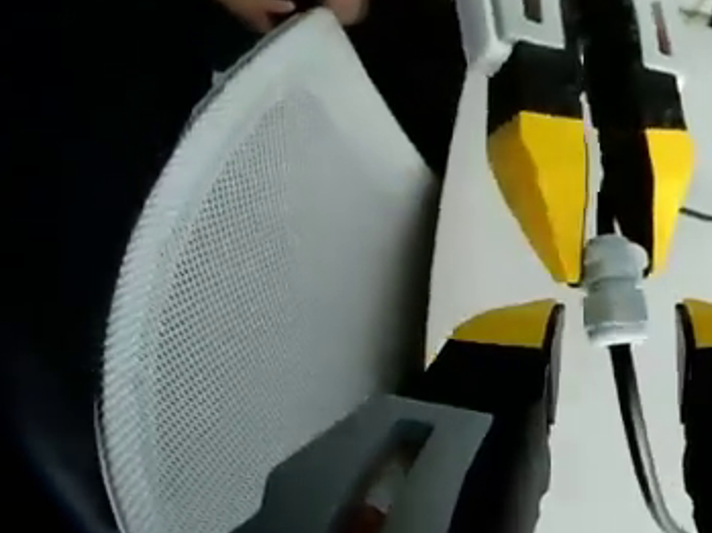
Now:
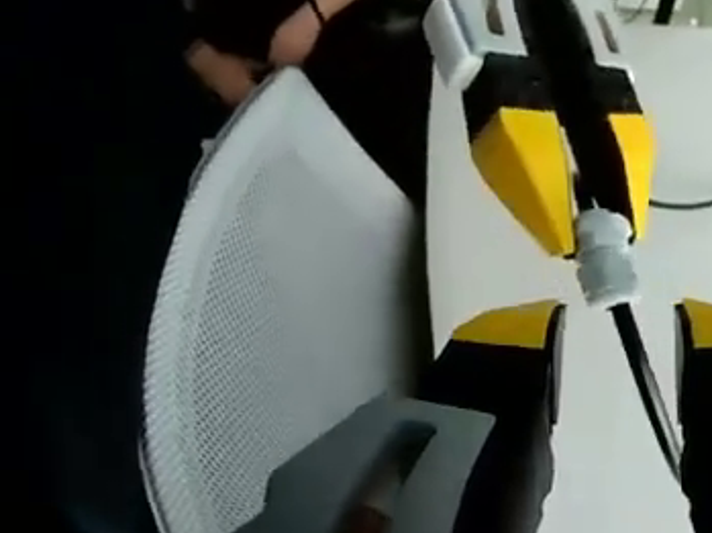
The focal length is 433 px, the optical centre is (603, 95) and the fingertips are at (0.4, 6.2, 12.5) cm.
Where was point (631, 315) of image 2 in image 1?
[630, 358]
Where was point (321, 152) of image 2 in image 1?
[341, 104]
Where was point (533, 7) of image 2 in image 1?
out of view
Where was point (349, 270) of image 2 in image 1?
[352, 237]
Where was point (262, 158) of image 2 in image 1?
[275, 99]
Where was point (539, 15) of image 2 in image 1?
out of view
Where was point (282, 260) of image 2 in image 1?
[285, 210]
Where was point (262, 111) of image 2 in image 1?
[281, 51]
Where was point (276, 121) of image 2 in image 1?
[296, 64]
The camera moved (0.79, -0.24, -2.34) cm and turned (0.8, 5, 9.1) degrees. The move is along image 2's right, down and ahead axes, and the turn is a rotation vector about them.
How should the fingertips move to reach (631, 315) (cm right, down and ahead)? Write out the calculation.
Match in image 1: (630, 358)
Lens distortion: too large to triangulate
Depth ≈ 12.5 cm
Right of the camera ≈ 0.9 cm
Down from the camera ≈ 7.0 cm
From the fingertips = (right, down, depth) − fingertips = (0.9, 7.0, 12.5) − (0.4, 6.2, 12.5) = (0.5, 0.8, 0.0) cm
Between the fingers? yes
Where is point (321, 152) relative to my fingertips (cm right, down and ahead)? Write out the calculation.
Match in image 1: (341, 104)
Lens distortion: too large to triangulate
Depth ≈ 27.5 cm
Right of the camera ≈ -21.3 cm
Down from the camera ≈ 4.3 cm
From the fingertips = (right, down, depth) − fingertips = (-21.3, 4.3, 27.5) − (0.4, 6.2, 12.5) = (-21.7, -1.9, 15.0) cm
Between the fingers? no
